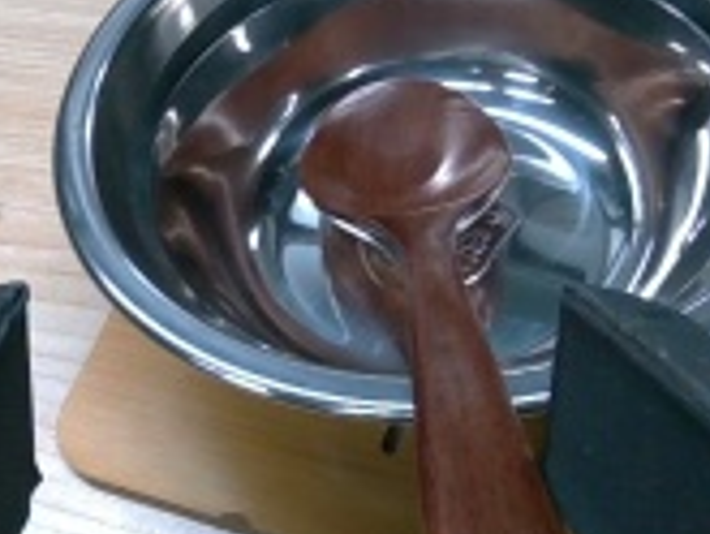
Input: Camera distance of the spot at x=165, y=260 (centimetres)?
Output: 16.8 centimetres
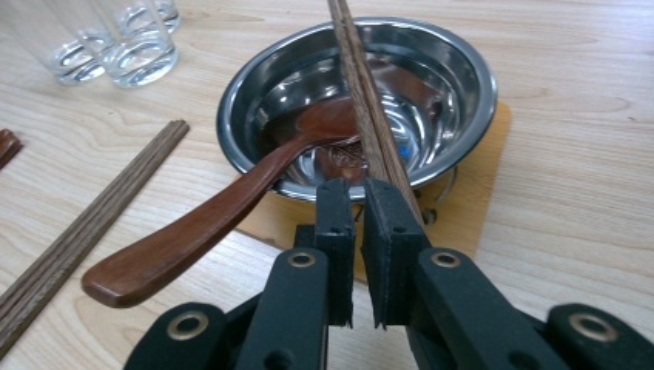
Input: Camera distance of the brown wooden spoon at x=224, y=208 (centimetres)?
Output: 11.1 centimetres
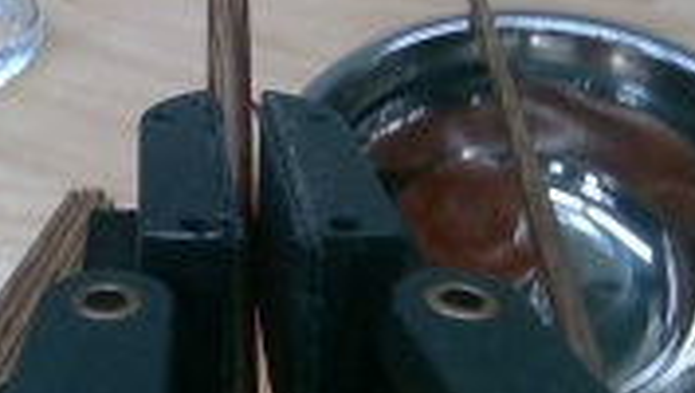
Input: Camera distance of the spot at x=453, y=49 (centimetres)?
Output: 26.9 centimetres
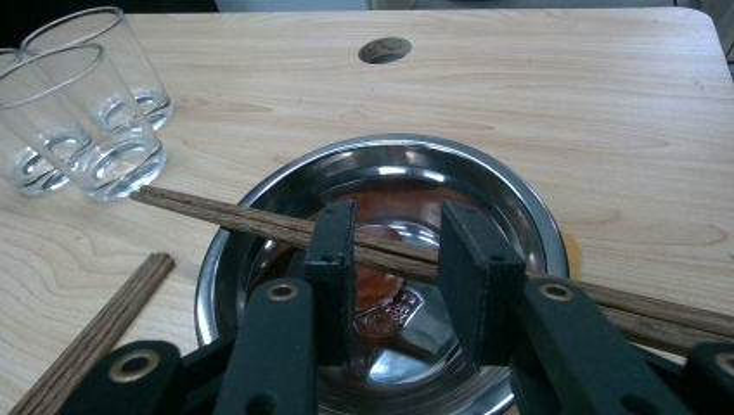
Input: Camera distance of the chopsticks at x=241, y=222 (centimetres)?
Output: 15.7 centimetres
